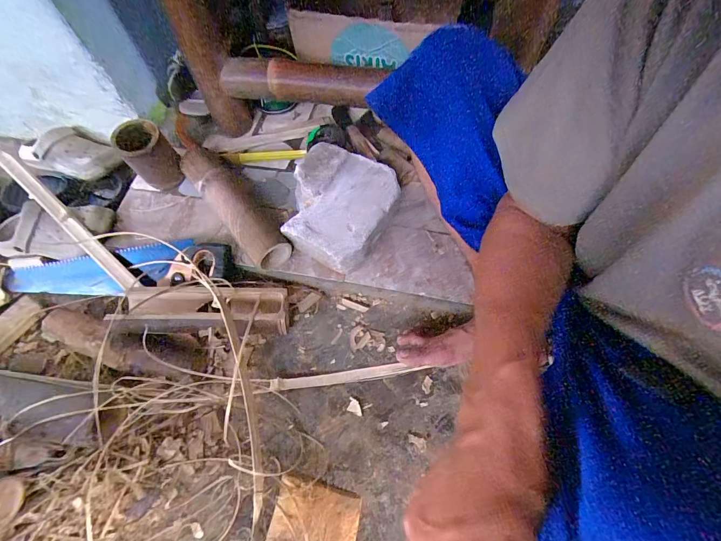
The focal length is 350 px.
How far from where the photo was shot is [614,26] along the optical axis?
199 mm

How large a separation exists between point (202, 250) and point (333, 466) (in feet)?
1.368

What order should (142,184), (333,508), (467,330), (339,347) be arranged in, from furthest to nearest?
(142,184) > (339,347) > (467,330) > (333,508)

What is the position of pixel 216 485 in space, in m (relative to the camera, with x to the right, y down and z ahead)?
(-0.210, 0.312, 0.509)

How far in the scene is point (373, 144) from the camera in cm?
69.5

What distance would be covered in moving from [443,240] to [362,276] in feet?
0.540

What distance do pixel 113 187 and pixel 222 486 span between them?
2.070ft

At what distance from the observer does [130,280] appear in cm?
63.2

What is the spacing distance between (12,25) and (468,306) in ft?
2.844

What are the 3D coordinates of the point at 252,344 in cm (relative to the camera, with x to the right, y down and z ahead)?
(-18.8, 12.9, 61.1)

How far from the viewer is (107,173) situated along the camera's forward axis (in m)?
0.735

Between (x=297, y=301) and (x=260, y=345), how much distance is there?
3.94 inches

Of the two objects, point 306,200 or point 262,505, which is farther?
point 306,200

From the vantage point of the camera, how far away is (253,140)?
744mm

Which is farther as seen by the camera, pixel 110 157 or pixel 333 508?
pixel 110 157

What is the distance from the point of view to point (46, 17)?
530mm

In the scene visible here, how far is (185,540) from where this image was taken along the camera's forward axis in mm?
486

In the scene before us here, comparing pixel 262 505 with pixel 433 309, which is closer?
pixel 262 505

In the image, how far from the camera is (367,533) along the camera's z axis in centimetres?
48.6

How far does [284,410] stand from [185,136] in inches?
22.72

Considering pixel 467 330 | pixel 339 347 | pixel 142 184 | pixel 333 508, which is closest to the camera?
pixel 333 508

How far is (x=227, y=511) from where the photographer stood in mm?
493

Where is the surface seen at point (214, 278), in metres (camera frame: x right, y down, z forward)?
(-0.256, 0.015, 0.614)
